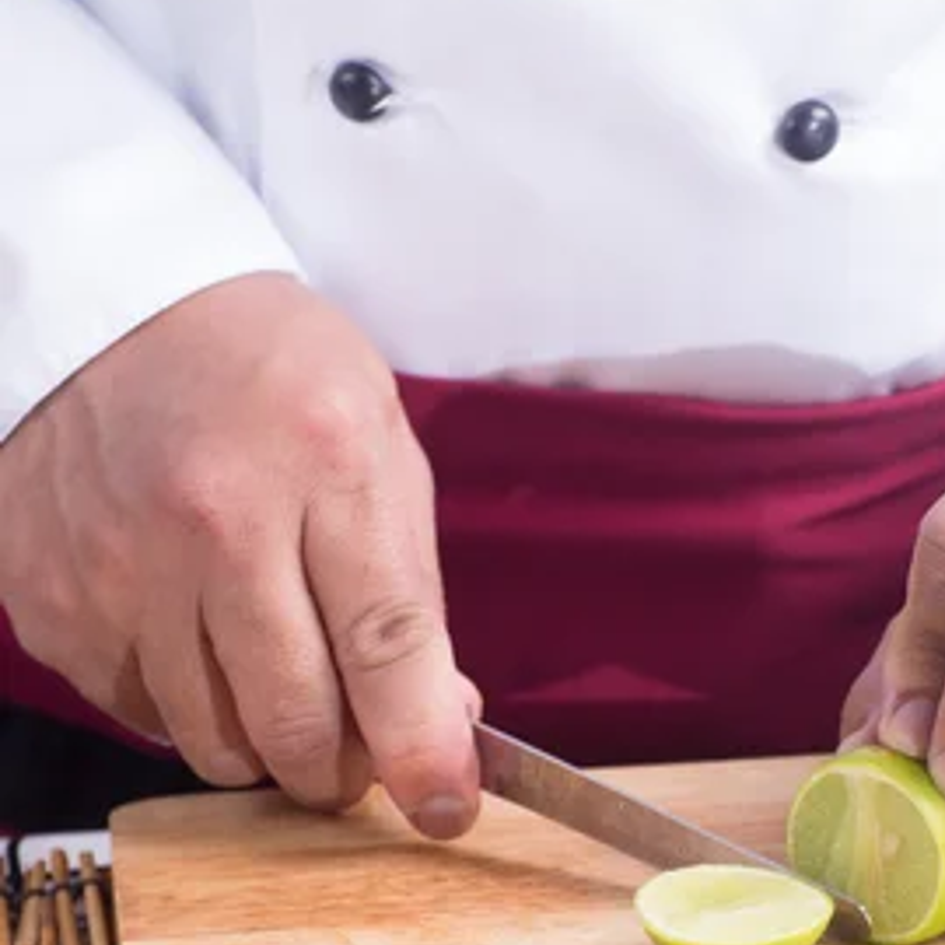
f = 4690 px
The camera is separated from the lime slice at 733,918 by 105cm.
